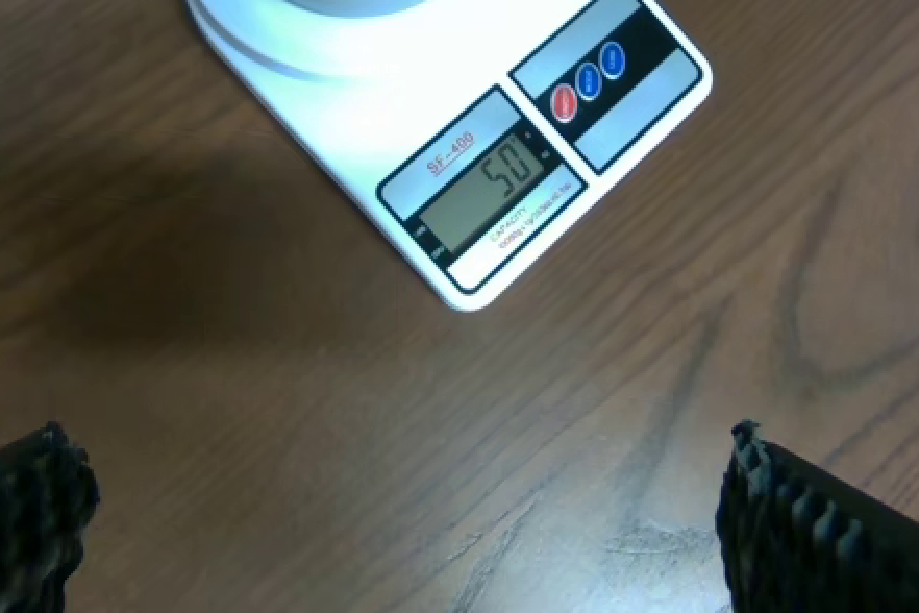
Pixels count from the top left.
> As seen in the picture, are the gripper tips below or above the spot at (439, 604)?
above
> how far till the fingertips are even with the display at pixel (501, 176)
approximately 18.1 cm
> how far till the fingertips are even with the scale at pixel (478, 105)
approximately 19.5 cm
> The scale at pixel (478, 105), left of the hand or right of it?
right
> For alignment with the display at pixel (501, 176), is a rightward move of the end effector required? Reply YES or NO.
YES
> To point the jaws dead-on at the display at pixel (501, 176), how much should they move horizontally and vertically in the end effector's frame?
right: 3.6 cm / down: 2.4 cm
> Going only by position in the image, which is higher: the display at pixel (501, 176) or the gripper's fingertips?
the display at pixel (501, 176)
